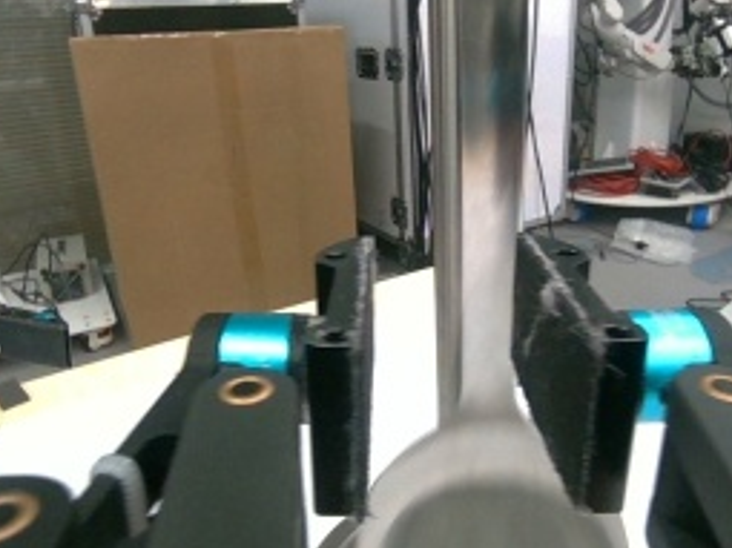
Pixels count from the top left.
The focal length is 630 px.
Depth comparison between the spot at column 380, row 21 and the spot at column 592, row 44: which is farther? The spot at column 592, row 44
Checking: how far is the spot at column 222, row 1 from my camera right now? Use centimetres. Around 191 centimetres
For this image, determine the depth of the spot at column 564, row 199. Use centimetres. Around 266 centimetres
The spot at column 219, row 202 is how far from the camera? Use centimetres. Around 189 centimetres
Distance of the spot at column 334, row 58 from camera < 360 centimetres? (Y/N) Y
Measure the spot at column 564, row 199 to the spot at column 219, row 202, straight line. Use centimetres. Around 151 centimetres
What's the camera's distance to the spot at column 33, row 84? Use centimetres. Around 240 centimetres
